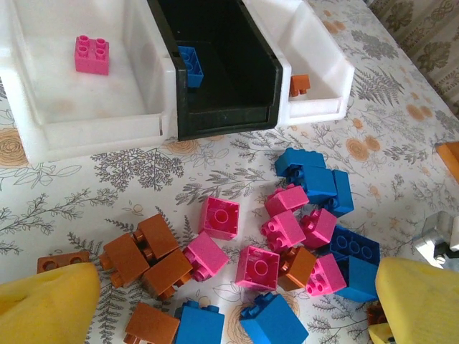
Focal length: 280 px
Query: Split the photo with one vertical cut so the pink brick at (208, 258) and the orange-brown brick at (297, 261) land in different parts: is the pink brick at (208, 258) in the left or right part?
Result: Left.
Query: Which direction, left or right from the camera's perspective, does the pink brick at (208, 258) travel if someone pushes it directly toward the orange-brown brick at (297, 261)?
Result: Right.
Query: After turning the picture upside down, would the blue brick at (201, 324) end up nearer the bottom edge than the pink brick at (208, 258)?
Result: No.
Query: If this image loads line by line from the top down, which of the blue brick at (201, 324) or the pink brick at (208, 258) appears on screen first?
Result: The pink brick.
